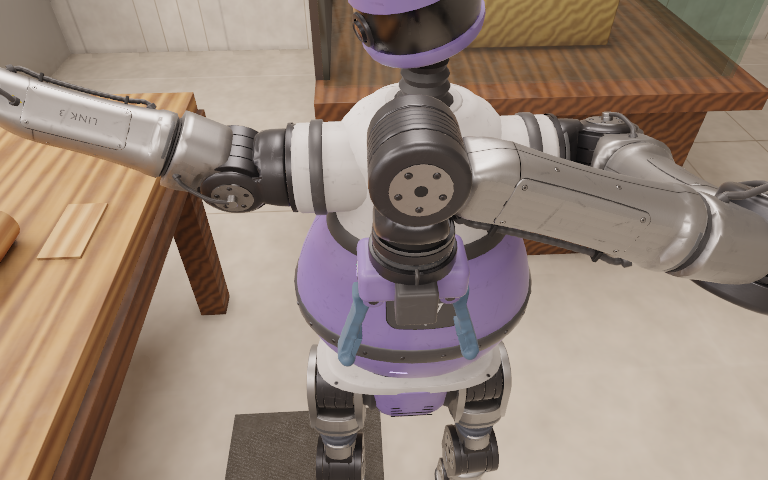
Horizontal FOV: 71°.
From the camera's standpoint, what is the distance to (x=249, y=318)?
215.8 cm

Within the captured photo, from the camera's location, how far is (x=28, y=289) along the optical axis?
3.492 feet

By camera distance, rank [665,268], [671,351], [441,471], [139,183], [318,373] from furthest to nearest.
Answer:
[671,351], [441,471], [139,183], [318,373], [665,268]

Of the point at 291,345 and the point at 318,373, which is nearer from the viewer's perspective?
the point at 318,373

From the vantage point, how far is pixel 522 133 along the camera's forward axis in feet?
2.32

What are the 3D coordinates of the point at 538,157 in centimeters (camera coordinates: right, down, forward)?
(10.6, -5.6, 36.7)

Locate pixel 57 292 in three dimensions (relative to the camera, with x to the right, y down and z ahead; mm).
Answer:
(-645, 104, 1059)

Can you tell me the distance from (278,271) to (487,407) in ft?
4.39

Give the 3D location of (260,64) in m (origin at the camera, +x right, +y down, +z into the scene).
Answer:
(-0.895, -1.272, 3.883)

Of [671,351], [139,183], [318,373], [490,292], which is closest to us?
[490,292]

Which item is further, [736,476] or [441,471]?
[736,476]

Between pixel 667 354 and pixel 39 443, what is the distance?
6.615ft

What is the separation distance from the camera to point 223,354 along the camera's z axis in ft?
6.66

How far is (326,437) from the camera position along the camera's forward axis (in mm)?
1260

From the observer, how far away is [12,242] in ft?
3.71

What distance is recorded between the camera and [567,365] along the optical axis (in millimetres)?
1998

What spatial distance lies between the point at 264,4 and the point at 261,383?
2.95 meters

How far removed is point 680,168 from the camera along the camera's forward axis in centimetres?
60.5

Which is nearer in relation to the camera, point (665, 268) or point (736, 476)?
point (665, 268)

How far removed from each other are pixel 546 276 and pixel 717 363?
702mm

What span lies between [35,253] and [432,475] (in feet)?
4.18

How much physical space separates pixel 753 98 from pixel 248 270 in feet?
6.62

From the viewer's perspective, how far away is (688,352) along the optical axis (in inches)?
80.44
